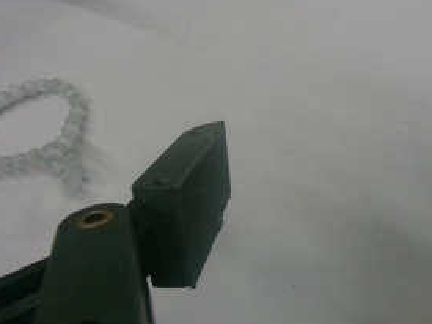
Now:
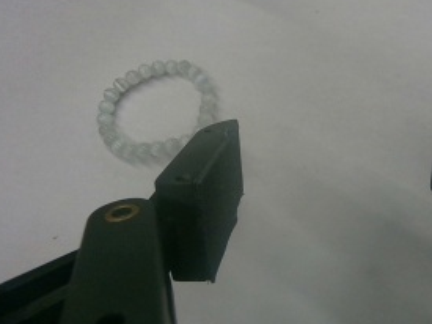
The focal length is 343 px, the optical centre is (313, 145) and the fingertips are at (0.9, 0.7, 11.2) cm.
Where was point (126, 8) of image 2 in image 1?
[4, 35]
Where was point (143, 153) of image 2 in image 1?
[6, 166]
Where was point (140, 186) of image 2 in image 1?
[13, 199]
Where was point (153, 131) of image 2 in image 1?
[21, 145]
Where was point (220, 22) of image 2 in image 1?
[96, 42]
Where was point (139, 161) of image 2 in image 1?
[5, 174]
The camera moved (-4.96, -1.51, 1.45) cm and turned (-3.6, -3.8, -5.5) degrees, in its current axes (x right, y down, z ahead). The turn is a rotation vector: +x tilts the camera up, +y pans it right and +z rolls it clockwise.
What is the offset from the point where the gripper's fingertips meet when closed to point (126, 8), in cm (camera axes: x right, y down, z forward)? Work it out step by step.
Same point in image 1: (4, 35)
Lens distortion: small
With the camera's turn undone = (4, 35) rotated by (3.6, 3.8, 5.5) degrees = (48, -10)
Shift in x = 48 - 126 = -78 px
Pixels from centre = 48 - 313 = -265 px
Depth = (focal length * move right - pixels from centre * move ahead) / shift = (343 * (-4.96) - (-265) * 1.45) / (-78) = (-1701.28 - (-384.25)) / (-78) = -1317.03 / (-78) = 16.9 cm
Right of the camera = (x - centre x) * depth / focal length = (126 - 313) * 16.9 / 343 = -9.2 cm
Down from the camera = (y - centre y) * depth / focal length = (8 - 145) * 16.9 / 343 = -6.8 cm
From the fingertips = (right, down, depth) - fingertips = (-9.2, -6.8, 16.9) - (0.9, 0.7, 11.2) = (-10.1, -7.5, 5.7) cm
Would the fingertips close on that exact spot? no
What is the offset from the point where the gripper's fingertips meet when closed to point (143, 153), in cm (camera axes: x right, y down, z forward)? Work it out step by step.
Same point in image 1: (6, 166)
Lens distortion: small
With the camera's turn undone = (6, 166) rotated by (3.6, 3.8, 5.5) degrees = (45, 117)
Shift in x = 45 - 143 = -98 px
Pixels from centre = 45 - 313 = -268 px
Depth = (focal length * move right - pixels from centre * move ahead) / shift = (343 * (-4.96) - (-268) * 1.45) / (-98) = (-1701.28 - (-388.6)) / (-98) = -1312.68 / (-98) = 13.4 cm
Right of the camera = (x - centre x) * depth / focal length = (143 - 313) * 13.4 / 343 = -6.6 cm
Down from the camera = (y - centre y) * depth / focal length = (153 - 145) * 13.4 / 343 = 0.3 cm
From the fingertips = (right, down, depth) - fingertips = (-6.6, 0.3, 13.4) - (0.9, 0.7, 11.2) = (-7.5, -0.4, 2.2) cm
Would the fingertips close on that exact spot? no
